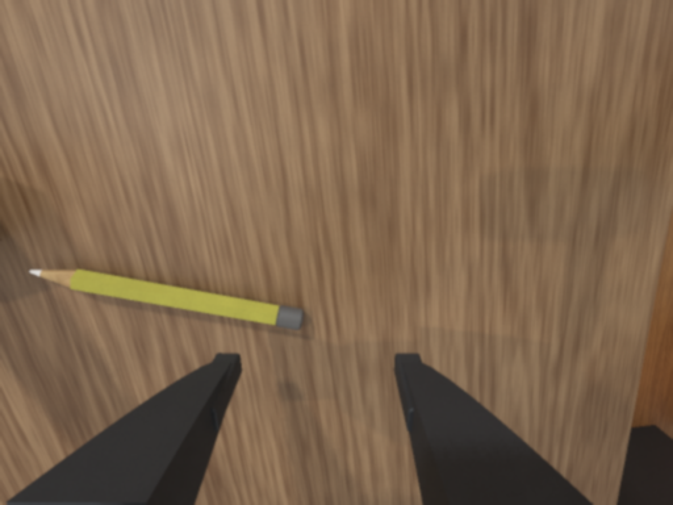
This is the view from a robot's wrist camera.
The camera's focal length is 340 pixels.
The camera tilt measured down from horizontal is 73 degrees.
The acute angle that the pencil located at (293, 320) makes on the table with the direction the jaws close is 13 degrees.
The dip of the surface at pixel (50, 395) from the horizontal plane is 0 degrees.
